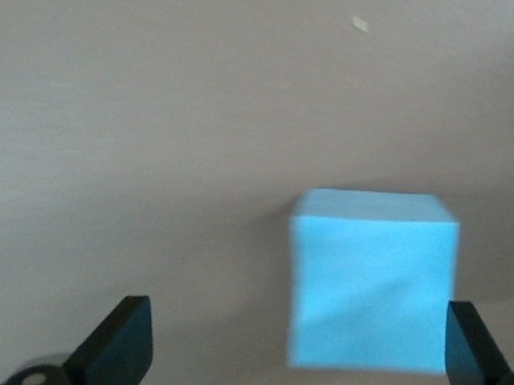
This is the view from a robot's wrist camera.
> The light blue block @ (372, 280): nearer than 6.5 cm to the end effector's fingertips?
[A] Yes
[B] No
[A]
